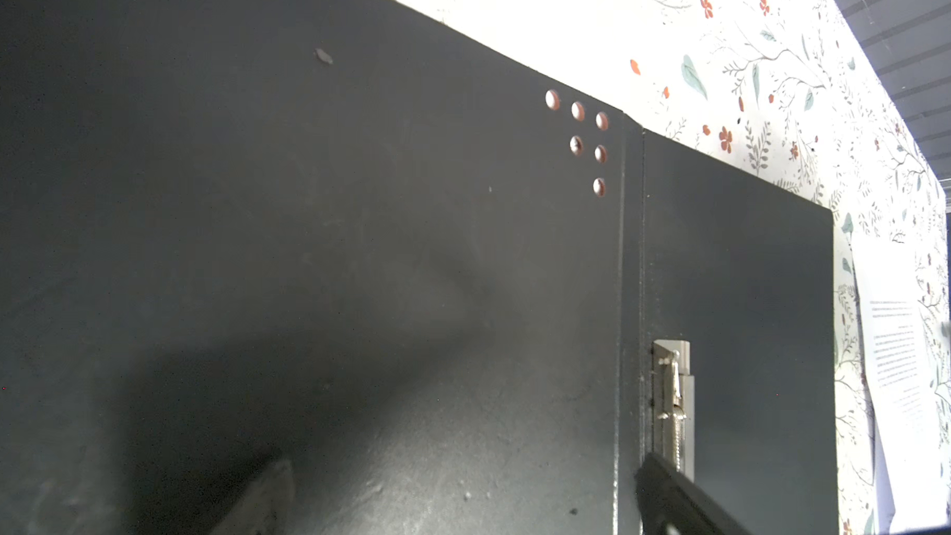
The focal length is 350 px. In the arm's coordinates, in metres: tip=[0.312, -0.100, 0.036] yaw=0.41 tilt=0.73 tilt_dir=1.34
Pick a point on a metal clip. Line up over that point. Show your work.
Metal clip: at (670, 376)
Going straight down, the gripper lands at: (417, 435)
Offset right in the picture ≈ 0.141 m
Offset up in the picture ≈ 0.006 m
Picture right, in the arm's axes = (cos(yaw), sin(yaw)) = (cos(0.41), sin(0.41)) = (0.917, 0.399)
Picture up, in the arm's axes = (-sin(yaw), cos(yaw)) = (-0.399, 0.917)
Move = offset right · picture right + offset up · picture up = 0.141 · (0.917, 0.399) + 0.006 · (-0.399, 0.917) = (0.127, 0.062) m
Target = tip + move = (0.312, -0.100) + (0.127, 0.062) = (0.439, -0.038) m
Distance to move = √(0.127² + 0.062²) = 0.141 m
Lined up already (within 0.02 m)? 0.141 ≥ 0.02, so no
